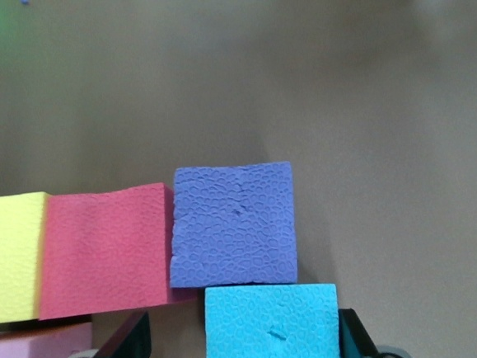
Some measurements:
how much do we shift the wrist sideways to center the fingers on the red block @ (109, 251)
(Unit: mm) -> The left-right offset of the red block @ (109, 251) with respect to the end effector is 62 mm left.
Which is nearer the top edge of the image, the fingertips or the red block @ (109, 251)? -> The red block @ (109, 251) is nearer the top of the image than the fingertips.
